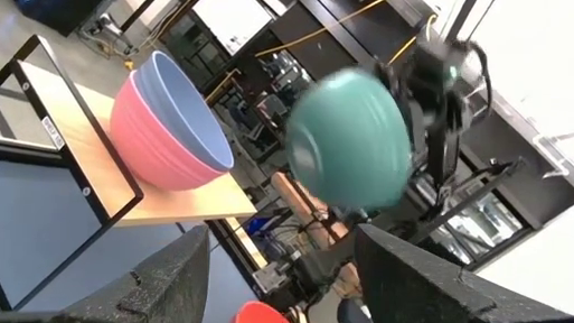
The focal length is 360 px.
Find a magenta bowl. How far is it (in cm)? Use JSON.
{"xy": [154, 156], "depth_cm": 34.6}
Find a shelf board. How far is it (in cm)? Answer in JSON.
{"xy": [217, 201], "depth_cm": 53.3}
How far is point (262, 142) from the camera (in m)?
3.437
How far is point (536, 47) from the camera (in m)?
2.662
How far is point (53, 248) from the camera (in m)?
0.428
